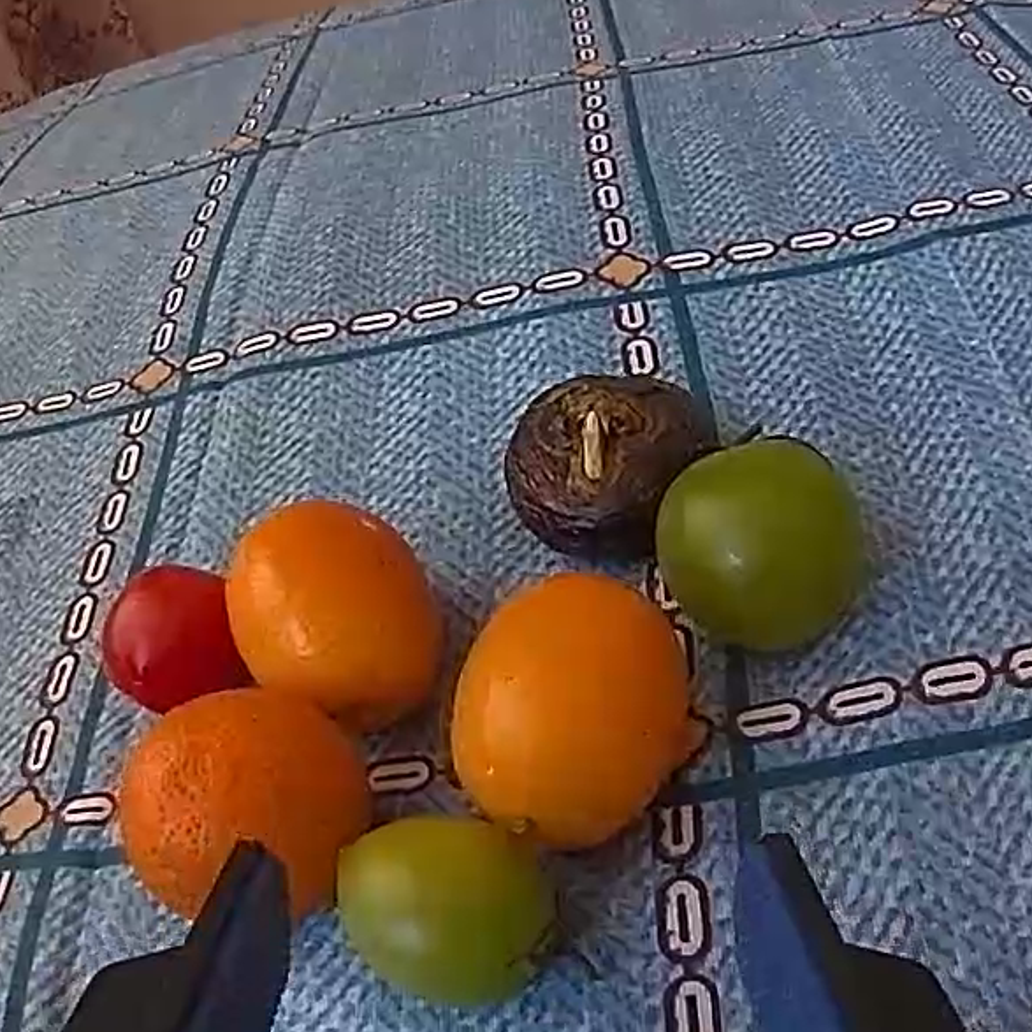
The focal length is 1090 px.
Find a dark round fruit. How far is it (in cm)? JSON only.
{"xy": [595, 454], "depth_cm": 19.2}
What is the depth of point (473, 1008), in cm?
15.6
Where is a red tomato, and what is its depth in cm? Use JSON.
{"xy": [166, 637], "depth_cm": 18.8}
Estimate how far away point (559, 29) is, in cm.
38.0
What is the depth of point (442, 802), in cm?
18.0
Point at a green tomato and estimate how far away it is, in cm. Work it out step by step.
Position in the image: (762, 526)
Opposite edges: (732, 449), (792, 647)
Span in the image = √((792 - 732)² + (647 - 449)²) = 207 px
Real span ≈ 3.4 cm
Distance from the camera = focal length · real span / span in the image = 1090 · 3.4 / 207 = 17.9 cm
